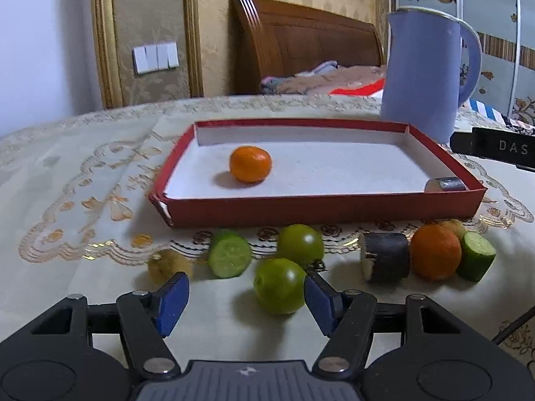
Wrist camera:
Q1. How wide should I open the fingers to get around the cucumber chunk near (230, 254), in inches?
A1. 1.2 in

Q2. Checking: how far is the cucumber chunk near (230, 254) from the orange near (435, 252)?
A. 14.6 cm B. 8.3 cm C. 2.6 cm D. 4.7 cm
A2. A. 14.6 cm

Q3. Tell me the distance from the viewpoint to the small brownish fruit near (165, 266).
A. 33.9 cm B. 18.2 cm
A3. B. 18.2 cm

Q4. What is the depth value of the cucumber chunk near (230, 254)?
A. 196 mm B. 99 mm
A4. A. 196 mm

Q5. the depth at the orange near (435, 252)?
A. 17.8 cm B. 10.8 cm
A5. A. 17.8 cm

